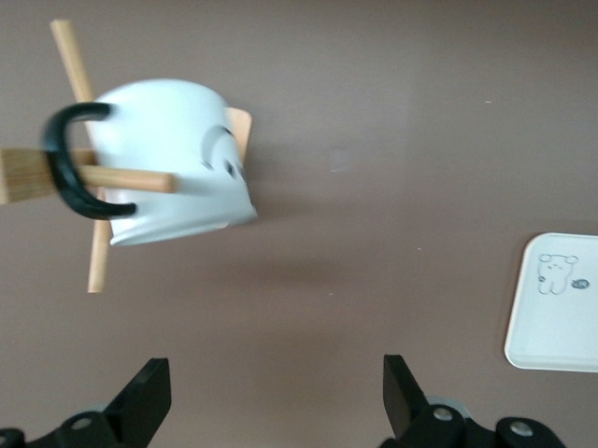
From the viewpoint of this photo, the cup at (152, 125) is 8.1in away.
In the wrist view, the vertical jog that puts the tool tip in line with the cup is 4.6in up.
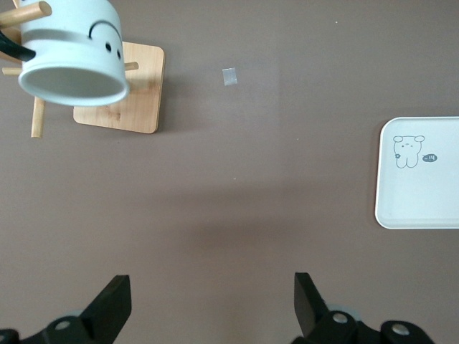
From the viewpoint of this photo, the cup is 9.2in away.
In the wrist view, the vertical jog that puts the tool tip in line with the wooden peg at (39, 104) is 5.0in up.
